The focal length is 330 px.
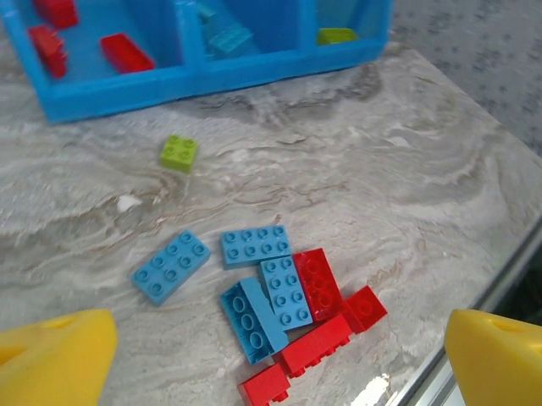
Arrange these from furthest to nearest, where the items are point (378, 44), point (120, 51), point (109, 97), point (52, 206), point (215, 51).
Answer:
1. point (378, 44)
2. point (215, 51)
3. point (120, 51)
4. point (109, 97)
5. point (52, 206)

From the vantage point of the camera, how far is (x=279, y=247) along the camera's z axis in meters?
0.316

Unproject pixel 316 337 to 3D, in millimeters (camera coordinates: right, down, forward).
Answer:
(34, 110, 271)

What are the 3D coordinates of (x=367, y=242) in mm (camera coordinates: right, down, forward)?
(102, 43, 370)

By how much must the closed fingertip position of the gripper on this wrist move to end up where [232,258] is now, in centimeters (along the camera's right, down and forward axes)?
(-4.0, 1.4, 20.6)

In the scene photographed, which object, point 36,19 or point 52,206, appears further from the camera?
point 36,19

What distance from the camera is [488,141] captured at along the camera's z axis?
0.529m

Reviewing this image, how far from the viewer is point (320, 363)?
292 mm

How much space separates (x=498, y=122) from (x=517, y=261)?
0.273 m

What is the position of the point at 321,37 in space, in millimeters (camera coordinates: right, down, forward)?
(70, -251, 499)

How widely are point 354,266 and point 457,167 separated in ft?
0.816

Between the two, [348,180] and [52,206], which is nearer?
[52,206]

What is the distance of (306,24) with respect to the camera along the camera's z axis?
16.00 inches

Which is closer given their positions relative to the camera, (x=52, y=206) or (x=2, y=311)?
(x=2, y=311)

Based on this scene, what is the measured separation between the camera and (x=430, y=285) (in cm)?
36.2

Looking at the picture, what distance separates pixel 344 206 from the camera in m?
0.387

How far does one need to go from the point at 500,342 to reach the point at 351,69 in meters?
0.529

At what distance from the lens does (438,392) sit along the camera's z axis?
1.010 ft

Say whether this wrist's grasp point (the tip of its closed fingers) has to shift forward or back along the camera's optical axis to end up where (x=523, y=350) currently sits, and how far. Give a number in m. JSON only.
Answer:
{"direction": "back", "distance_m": 0.027}

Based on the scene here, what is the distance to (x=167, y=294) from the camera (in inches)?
10.85

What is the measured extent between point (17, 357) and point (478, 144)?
59.8 centimetres

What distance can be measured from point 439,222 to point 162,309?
1.105ft

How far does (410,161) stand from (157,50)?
0.361 m

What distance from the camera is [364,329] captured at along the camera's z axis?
11.57 inches

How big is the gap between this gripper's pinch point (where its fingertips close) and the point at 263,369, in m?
0.212

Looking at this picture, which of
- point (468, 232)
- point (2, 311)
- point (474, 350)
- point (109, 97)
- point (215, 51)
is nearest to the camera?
point (474, 350)

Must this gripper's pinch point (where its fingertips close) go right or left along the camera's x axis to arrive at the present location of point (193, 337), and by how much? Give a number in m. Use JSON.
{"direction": "left", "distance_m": 0.070}
